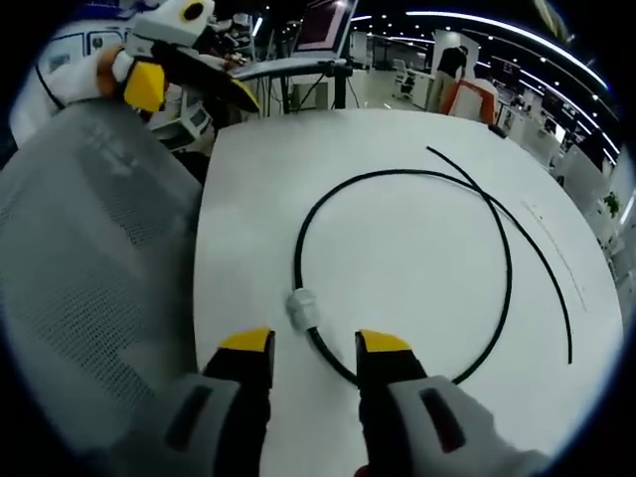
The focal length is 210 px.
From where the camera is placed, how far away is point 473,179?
300 mm

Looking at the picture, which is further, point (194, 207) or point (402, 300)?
point (194, 207)

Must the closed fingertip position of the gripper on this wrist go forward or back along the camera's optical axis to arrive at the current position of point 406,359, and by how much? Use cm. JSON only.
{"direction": "back", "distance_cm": 4.9}

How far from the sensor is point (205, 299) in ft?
0.561

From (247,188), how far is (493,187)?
43.9cm

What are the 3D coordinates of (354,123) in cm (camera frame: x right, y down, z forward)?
(8.3, -26.6, 42.5)

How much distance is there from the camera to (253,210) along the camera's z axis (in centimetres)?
24.5

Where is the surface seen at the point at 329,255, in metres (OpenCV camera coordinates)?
(0.011, 0.016, 0.201)

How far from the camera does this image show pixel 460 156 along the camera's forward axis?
35.6 cm

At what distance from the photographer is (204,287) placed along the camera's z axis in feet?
0.587

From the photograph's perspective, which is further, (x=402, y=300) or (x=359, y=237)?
(x=359, y=237)

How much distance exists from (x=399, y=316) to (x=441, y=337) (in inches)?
1.79

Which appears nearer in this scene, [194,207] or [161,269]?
[161,269]

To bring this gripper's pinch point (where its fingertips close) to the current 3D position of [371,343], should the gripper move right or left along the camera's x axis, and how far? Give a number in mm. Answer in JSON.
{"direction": "right", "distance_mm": 23}

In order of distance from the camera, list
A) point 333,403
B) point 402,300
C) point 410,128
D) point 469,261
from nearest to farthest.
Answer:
1. point 333,403
2. point 402,300
3. point 469,261
4. point 410,128

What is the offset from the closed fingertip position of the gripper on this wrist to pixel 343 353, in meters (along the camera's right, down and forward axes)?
(0.015, 0.026, 0.018)

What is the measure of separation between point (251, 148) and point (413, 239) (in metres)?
0.320

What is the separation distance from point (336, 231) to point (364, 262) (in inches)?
1.86

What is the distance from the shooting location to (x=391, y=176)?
0.943 feet

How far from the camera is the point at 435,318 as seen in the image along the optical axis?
0.156 meters

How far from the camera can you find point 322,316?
163 mm

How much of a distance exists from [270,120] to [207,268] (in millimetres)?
418

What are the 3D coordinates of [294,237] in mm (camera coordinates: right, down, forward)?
(-24, -2, 217)

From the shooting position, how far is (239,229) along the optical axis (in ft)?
0.740

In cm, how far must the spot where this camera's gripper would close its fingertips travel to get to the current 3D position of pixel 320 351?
2.7

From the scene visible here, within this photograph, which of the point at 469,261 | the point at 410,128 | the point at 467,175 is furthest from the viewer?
the point at 410,128

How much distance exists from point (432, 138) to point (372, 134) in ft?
0.529
